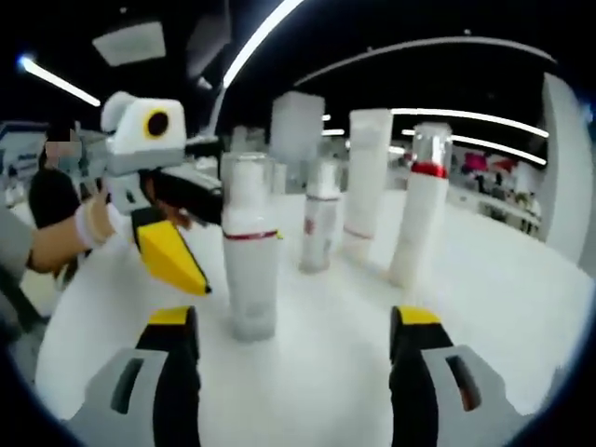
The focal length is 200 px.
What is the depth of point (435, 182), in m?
0.14
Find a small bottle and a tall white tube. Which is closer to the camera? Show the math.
Small bottle: pixel (249, 225), depth: about 9.9 cm
Tall white tube: pixel (426, 182), depth: about 14.9 cm
Compare the depths: 9.9 < 14.9
Answer: small bottle
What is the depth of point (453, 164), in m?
3.34
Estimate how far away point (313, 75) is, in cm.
297.9
